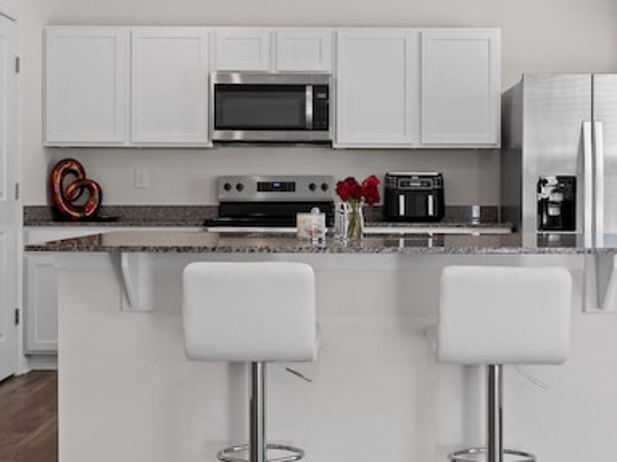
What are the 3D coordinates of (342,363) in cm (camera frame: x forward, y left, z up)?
(274, -12, -46)

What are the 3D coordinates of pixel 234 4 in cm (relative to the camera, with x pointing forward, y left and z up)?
(524, 49, 152)

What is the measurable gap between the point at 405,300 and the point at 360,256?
217mm

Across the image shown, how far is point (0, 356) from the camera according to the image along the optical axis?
4.55 metres

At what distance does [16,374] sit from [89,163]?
1454 millimetres

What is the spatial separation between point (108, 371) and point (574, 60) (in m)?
3.82

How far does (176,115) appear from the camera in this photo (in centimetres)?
504

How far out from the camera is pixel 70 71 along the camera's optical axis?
5.03 metres

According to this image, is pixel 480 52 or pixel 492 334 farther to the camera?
pixel 480 52

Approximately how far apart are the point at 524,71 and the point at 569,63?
32 centimetres

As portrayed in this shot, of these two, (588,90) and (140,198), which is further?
(140,198)

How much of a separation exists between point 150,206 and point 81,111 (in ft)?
2.56

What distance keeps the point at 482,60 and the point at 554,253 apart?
108 inches

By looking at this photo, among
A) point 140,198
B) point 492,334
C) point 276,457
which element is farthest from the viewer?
point 140,198

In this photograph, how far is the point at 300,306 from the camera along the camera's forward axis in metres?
2.29

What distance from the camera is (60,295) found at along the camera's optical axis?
281 centimetres

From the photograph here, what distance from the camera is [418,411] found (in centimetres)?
272

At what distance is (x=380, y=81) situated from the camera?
4917 mm

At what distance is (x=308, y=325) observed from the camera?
2.30 m

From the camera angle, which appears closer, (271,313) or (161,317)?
(271,313)

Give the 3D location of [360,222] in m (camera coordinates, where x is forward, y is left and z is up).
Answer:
(2.82, -0.19, 0.03)

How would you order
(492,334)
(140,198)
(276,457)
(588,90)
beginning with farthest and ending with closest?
(140,198)
(588,90)
(276,457)
(492,334)

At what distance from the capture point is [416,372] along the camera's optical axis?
2.72 m
